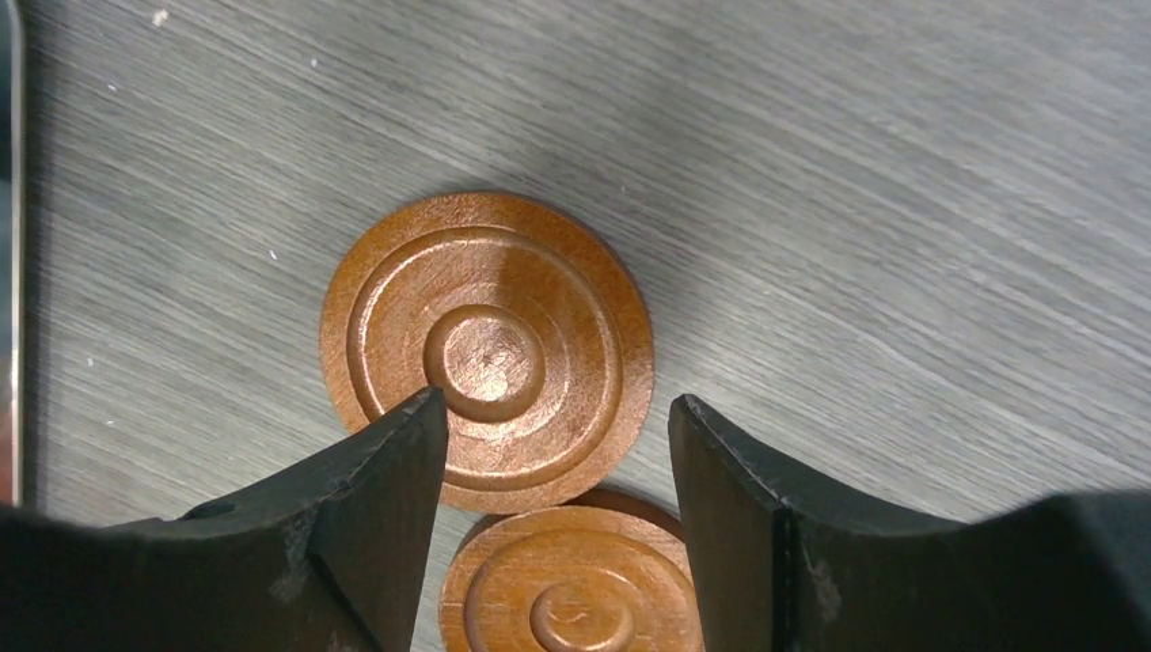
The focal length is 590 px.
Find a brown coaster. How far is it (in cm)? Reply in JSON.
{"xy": [485, 304], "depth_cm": 18.5}
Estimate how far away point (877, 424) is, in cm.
19.3
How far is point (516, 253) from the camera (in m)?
0.18
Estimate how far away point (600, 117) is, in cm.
17.3
